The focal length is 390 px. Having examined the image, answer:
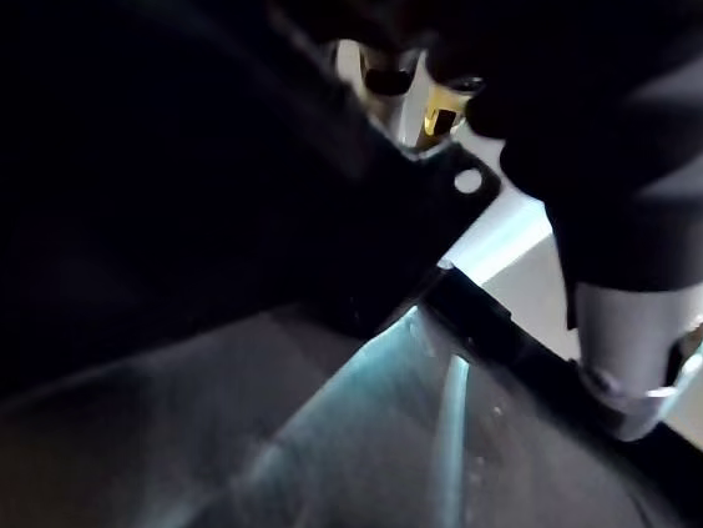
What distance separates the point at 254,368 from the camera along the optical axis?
0.226ft

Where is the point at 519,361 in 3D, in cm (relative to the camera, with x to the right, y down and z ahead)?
(6.2, 3.6, 14.2)

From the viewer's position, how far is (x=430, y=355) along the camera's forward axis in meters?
0.112

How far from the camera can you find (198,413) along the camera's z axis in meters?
0.056

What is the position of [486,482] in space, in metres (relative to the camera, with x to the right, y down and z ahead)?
(0.028, 0.045, 0.077)

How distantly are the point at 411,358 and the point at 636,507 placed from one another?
74 millimetres

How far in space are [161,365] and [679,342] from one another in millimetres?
82

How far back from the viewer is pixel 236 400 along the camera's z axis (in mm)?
61

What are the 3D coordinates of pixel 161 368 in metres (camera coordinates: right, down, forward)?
(-0.030, 0.016, 0.060)

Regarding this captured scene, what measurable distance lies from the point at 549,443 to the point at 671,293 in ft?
0.231

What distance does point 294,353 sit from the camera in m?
0.077

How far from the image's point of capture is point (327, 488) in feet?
0.188

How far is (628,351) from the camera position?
0.065m

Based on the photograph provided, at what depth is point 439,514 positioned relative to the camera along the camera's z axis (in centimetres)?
6.3

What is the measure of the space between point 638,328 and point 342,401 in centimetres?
5.2

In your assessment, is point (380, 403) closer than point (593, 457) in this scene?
Yes

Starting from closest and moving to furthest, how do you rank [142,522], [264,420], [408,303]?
[142,522]
[264,420]
[408,303]

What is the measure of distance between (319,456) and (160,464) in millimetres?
24

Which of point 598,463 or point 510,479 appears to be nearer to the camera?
point 510,479

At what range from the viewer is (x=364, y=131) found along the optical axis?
79mm

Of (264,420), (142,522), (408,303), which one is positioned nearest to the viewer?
(142,522)

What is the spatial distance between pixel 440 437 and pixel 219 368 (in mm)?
49
